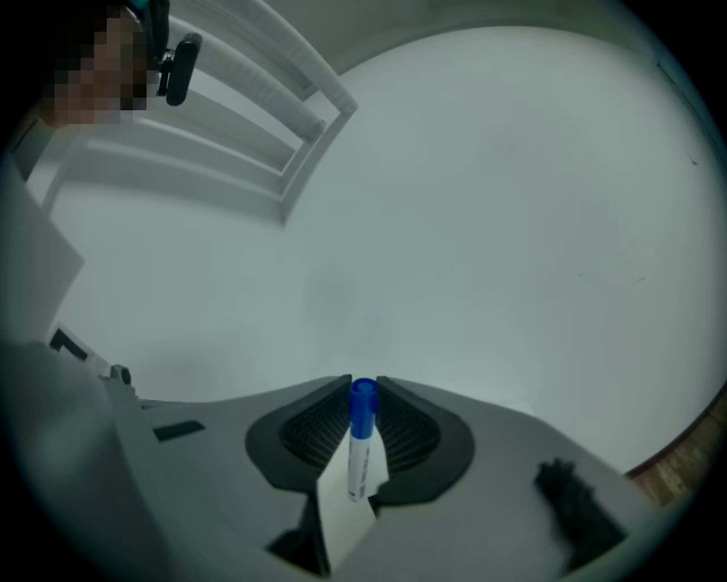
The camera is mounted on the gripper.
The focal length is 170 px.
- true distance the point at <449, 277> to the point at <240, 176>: 38.7 inches.
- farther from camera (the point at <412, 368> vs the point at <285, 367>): The point at <285, 367>.
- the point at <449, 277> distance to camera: 17.9 inches.
